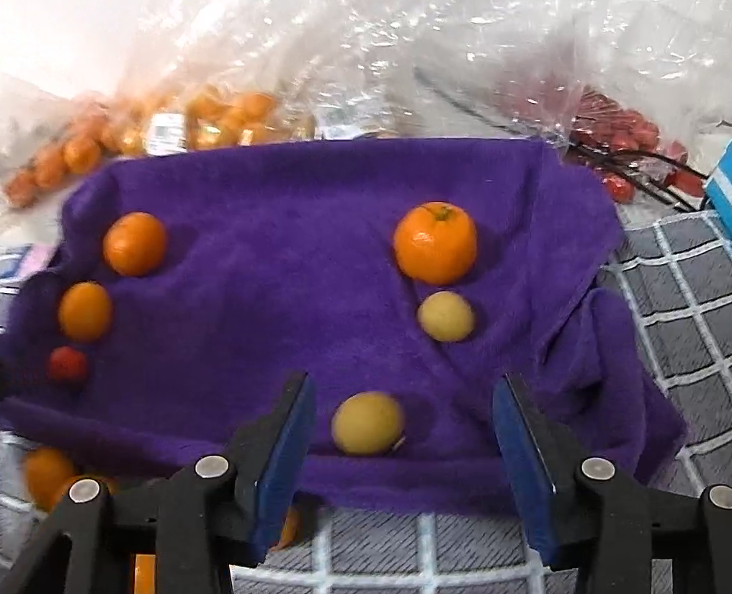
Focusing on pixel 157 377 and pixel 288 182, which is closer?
pixel 157 377

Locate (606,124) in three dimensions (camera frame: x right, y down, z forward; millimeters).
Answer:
(176, -126, 275)

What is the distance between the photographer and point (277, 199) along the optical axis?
0.955ft

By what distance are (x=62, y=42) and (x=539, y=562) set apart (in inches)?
23.66

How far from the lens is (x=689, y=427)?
166 mm

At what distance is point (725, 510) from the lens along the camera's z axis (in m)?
0.054

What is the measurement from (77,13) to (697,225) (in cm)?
59.5

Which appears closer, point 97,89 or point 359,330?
point 359,330

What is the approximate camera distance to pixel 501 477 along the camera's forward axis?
142 millimetres

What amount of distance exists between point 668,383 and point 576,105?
190 millimetres

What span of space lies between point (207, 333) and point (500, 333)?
0.503 ft

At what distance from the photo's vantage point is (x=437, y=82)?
0.262m

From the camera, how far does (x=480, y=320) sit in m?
0.217

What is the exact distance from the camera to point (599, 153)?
268 millimetres

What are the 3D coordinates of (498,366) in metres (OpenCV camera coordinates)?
(0.061, 0.033, 0.199)

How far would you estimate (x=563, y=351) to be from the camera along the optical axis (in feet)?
0.605

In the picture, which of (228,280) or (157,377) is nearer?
(157,377)

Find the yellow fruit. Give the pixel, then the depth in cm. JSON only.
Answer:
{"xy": [367, 423], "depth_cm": 17.2}
